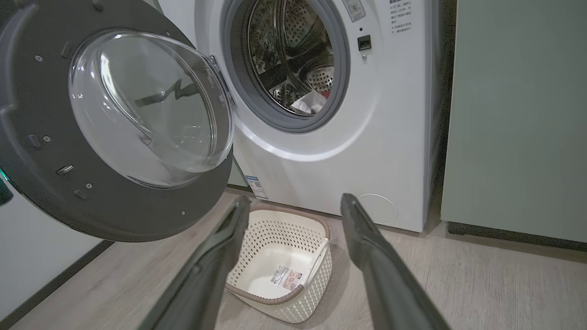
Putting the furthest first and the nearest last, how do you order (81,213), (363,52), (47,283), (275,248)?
(47,283) → (275,248) → (363,52) → (81,213)

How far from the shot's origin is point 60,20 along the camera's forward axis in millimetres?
270

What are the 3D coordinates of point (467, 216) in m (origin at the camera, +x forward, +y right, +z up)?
(0.477, 0.377, -0.113)

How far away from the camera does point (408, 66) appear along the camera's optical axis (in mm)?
362

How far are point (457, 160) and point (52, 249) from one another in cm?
144.6

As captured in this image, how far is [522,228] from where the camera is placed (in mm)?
430

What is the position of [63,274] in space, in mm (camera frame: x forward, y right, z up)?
(884, -964, -460)

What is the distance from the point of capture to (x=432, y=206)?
2.049 ft

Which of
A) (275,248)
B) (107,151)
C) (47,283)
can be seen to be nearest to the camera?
(107,151)

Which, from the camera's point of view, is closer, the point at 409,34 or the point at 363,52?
the point at 409,34

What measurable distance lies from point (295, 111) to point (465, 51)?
0.40 m

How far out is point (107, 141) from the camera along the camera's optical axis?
12.47 inches

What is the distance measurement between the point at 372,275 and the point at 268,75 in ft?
2.26

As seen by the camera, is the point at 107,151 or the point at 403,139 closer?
the point at 107,151

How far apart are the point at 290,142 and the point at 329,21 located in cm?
31.7

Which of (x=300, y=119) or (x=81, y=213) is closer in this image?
(x=81, y=213)

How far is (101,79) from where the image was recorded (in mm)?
307

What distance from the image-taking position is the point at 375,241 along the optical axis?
75 mm

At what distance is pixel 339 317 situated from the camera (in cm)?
47.7

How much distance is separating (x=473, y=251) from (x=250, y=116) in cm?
66.2

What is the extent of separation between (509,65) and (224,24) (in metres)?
0.54

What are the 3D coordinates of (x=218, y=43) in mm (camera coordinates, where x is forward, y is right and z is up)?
(554, -187, 303)

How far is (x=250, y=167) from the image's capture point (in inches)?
31.49
